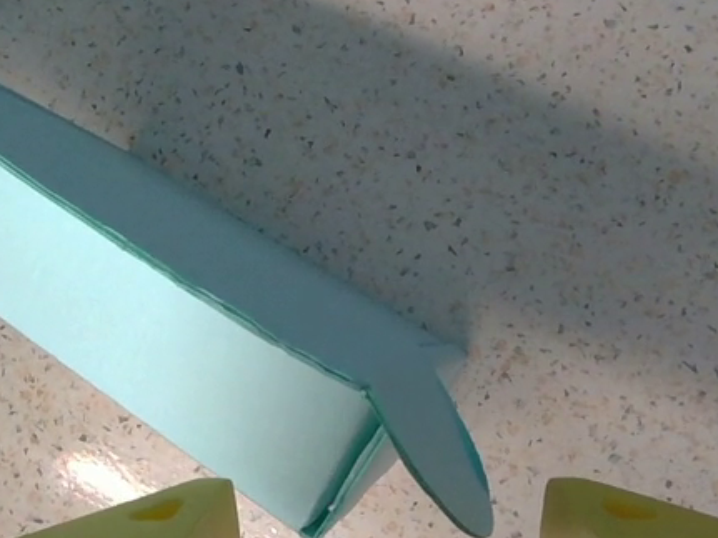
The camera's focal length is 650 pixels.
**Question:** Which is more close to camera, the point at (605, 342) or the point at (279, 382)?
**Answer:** The point at (279, 382)

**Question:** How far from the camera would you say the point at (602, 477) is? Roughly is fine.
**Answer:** About 207 millimetres

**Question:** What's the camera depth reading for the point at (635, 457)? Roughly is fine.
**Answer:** About 206 millimetres

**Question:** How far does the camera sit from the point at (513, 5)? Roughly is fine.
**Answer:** About 233 millimetres

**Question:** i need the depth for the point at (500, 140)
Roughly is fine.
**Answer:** About 228 millimetres

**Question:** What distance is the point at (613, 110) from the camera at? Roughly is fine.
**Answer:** About 221 millimetres

